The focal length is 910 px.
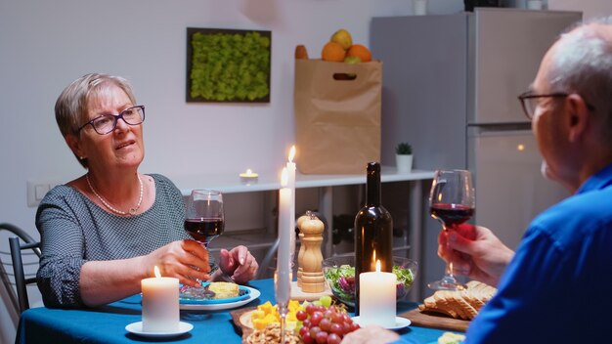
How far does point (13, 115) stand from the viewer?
345 cm

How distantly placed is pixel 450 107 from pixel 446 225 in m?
2.41

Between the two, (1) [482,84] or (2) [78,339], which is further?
(1) [482,84]

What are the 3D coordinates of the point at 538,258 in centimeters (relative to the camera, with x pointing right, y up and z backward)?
(31, -12, -122)

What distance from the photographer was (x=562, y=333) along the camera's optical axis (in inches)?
48.1

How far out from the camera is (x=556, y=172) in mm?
1339

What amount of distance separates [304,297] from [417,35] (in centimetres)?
238

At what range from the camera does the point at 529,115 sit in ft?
4.95

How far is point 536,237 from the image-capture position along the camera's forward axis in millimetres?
1220

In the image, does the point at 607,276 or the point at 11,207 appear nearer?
the point at 607,276

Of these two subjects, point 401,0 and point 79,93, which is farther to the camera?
point 401,0

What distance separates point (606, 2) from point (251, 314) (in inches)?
151

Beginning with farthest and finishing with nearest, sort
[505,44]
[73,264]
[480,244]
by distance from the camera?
[505,44] > [73,264] > [480,244]

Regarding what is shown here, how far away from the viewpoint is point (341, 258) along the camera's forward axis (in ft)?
6.95

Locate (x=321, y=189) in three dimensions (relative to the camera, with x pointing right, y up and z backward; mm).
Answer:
(65, -73, -3896)

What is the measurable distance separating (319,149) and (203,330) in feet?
7.07

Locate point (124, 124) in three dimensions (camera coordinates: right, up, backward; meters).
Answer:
(-0.49, 0.13, -2.45)

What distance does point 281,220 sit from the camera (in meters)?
1.44

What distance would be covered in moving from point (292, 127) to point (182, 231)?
1.70 metres

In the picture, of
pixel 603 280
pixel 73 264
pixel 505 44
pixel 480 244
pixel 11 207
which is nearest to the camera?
pixel 603 280

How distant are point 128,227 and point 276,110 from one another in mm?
1822

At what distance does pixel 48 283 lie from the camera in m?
2.10

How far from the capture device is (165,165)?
3.88 meters
